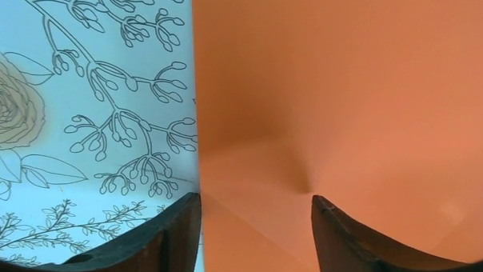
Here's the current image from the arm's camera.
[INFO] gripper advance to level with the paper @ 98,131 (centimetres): 1
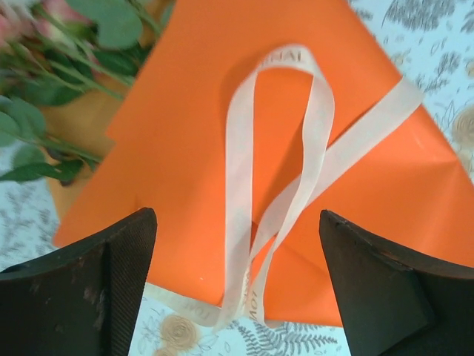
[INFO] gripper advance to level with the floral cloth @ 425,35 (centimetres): 19
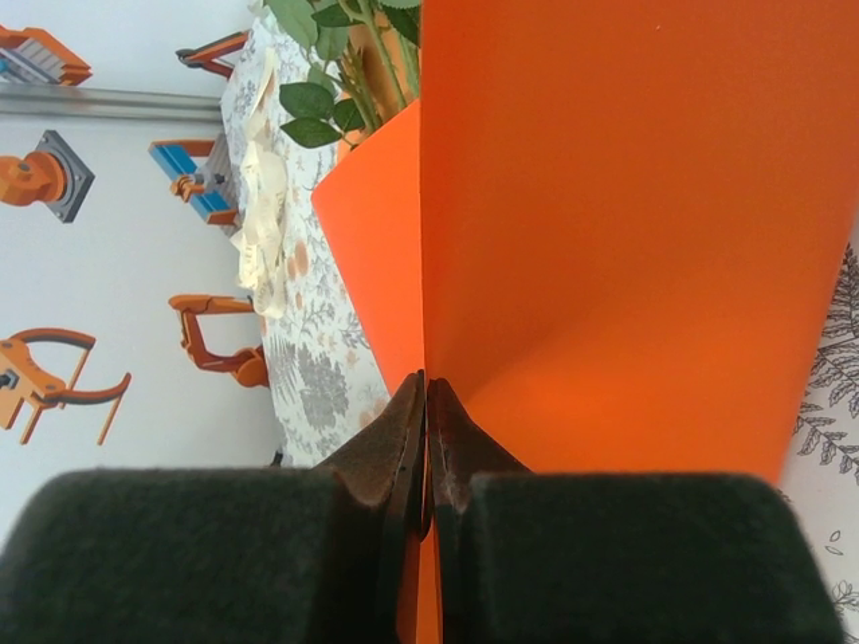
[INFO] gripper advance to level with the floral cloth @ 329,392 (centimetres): 22
